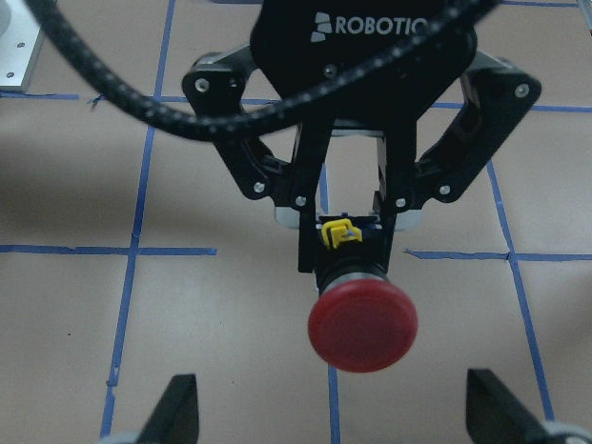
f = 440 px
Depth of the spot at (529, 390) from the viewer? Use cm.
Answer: 49.7 cm.
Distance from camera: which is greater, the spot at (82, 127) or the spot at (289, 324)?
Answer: The spot at (82, 127).
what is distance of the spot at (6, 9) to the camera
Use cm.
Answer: 67.5 cm.
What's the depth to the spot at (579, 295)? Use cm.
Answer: 54.9 cm.
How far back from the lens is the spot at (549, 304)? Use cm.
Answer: 54.2 cm.
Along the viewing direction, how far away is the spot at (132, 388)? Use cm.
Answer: 47.3 cm.
